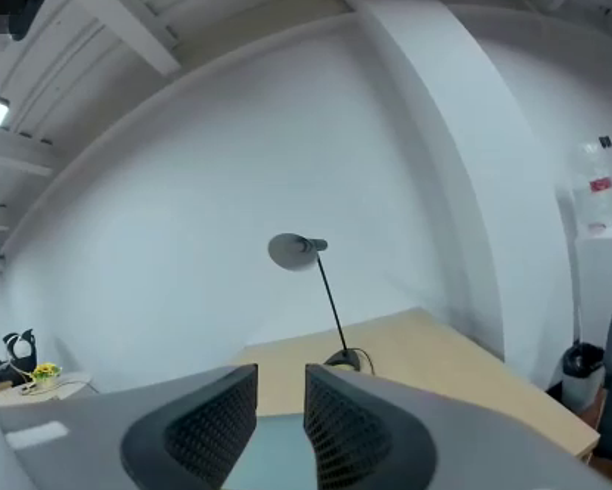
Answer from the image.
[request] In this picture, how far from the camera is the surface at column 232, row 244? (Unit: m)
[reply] 1.149
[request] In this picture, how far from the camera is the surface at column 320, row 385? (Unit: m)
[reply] 0.086
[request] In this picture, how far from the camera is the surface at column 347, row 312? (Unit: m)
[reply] 1.043
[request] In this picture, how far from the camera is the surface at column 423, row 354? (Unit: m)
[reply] 0.643
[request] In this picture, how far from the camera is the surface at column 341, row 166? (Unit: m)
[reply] 1.084
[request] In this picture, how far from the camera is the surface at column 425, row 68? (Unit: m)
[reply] 0.822
